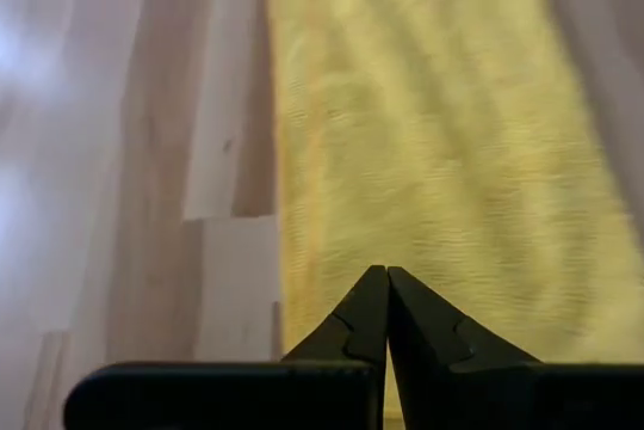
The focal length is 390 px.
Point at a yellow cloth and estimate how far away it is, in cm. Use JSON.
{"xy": [451, 155], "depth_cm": 19.1}
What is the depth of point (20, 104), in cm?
22.0
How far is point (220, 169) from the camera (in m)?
0.197
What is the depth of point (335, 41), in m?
0.221
